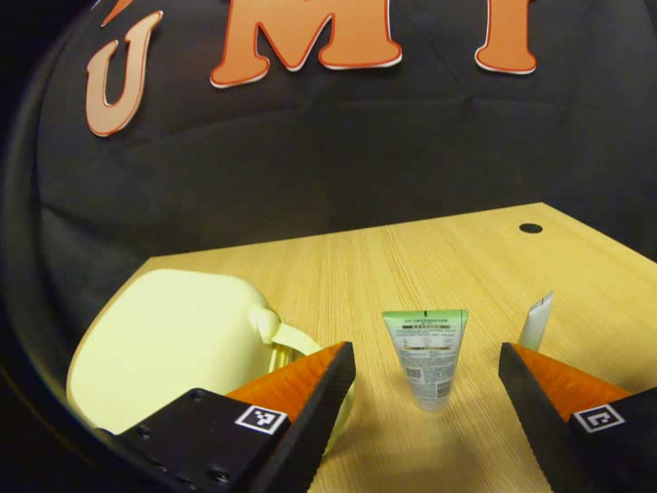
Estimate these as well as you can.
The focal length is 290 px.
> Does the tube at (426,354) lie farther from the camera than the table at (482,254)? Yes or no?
no
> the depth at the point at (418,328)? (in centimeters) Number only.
17.0
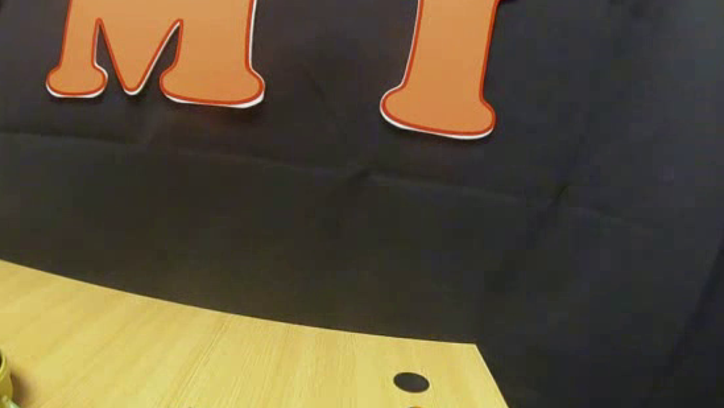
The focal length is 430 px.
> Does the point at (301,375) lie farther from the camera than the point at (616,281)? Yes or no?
no
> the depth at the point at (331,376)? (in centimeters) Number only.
55.7
